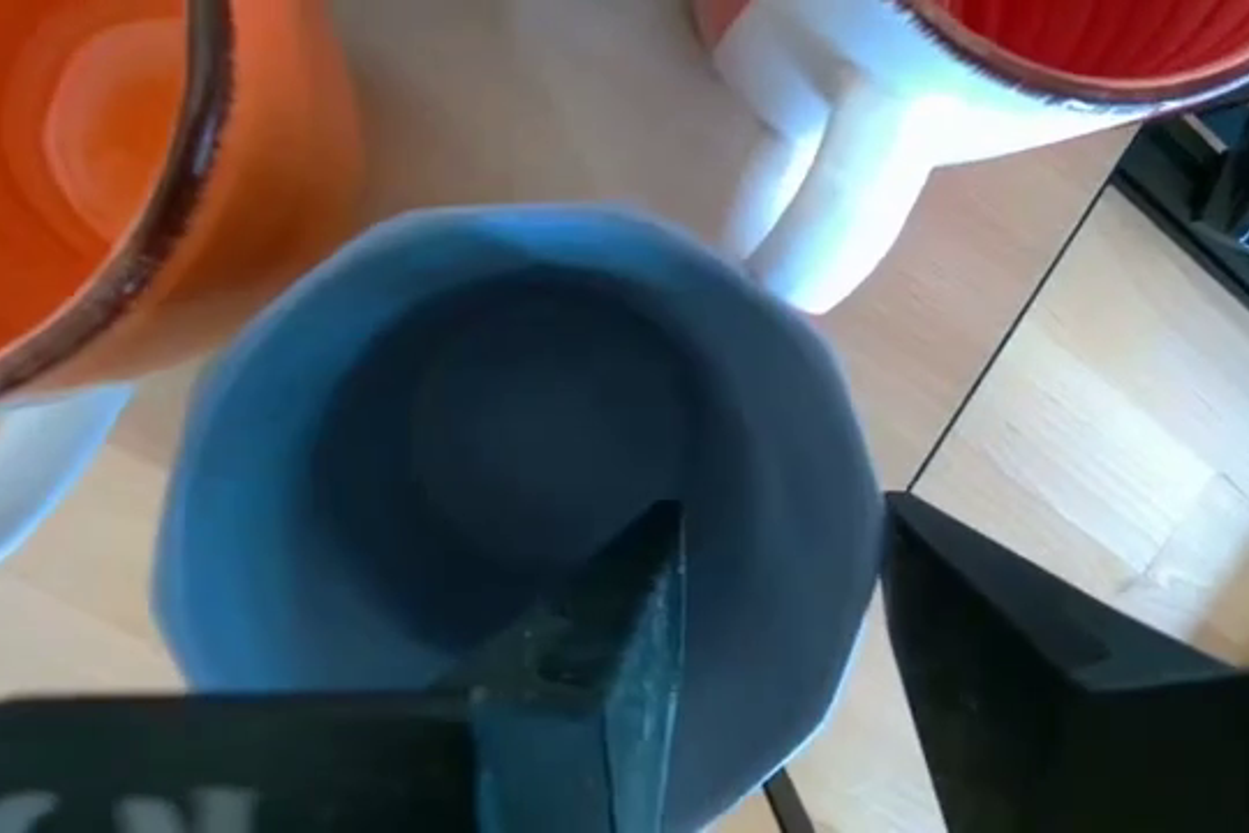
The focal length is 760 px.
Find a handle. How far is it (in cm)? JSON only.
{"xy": [824, 246], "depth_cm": 10.4}
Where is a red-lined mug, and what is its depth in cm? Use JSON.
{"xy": [900, 89], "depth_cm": 9.2}
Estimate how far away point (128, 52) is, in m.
0.16
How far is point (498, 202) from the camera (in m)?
0.18
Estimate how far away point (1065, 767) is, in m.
0.06
